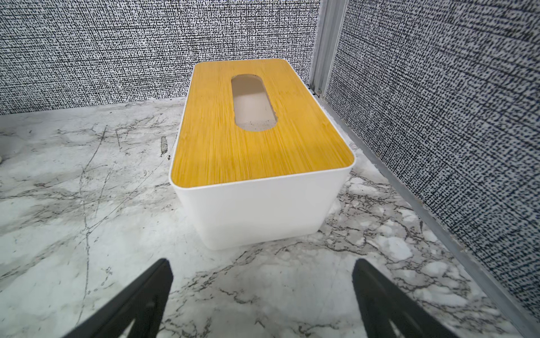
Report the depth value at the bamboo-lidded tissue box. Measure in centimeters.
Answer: Around 13 cm.
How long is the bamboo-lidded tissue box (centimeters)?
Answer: Around 22 cm.
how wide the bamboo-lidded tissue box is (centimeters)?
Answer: Around 13 cm.
